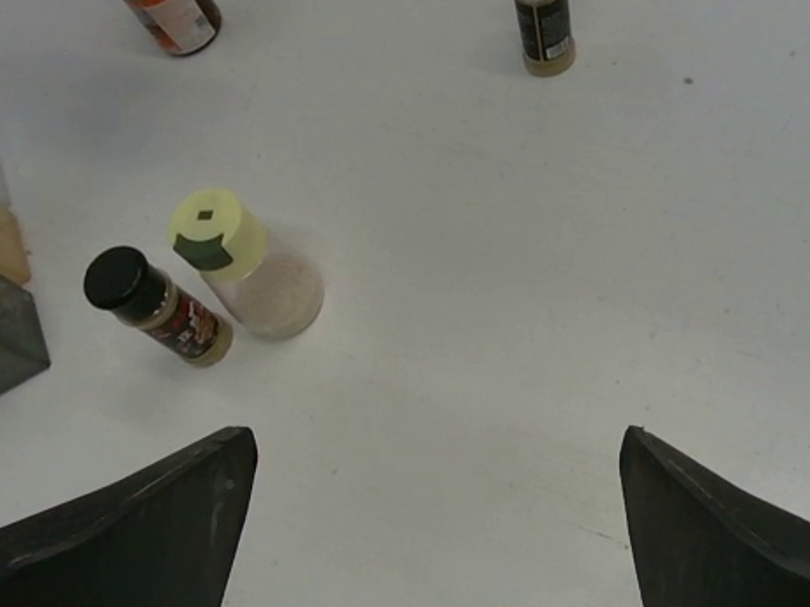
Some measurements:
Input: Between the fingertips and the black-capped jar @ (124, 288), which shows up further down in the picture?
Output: the fingertips
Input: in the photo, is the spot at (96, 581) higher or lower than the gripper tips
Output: lower
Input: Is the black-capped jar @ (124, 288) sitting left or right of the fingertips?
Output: left
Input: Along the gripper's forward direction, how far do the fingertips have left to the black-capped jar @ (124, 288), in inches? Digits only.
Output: 7.9
